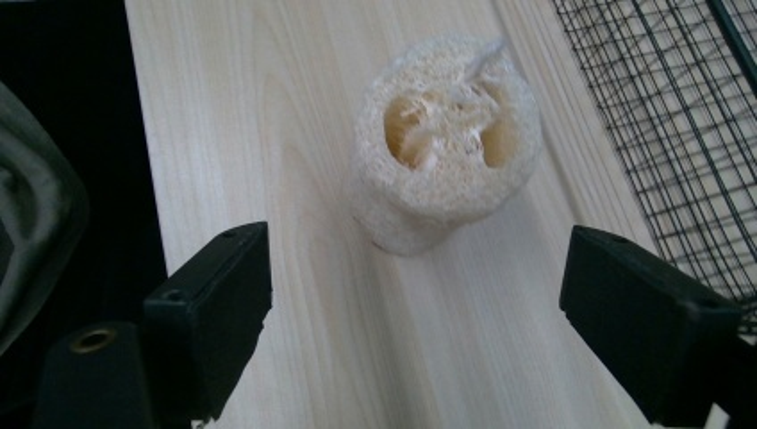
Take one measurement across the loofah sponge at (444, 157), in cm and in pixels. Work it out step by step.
True size ≈ 5.8 cm
Edge pixels: (394, 65), (478, 218)
Apparent size = sqrt((478 - 394)^2 + (218 - 65)^2) = 175 px
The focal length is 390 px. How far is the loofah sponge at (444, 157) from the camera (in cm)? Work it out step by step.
Distance = focal length * true size / apparent size = 390 * 5.8 / 175 = 12.9 cm
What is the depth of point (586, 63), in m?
0.230
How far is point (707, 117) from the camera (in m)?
0.226
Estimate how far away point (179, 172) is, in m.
0.196
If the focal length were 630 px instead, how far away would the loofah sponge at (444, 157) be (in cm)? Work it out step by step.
Distance = focal length * true size / apparent size = 630 * 5.8 / 175 = 20.9 cm
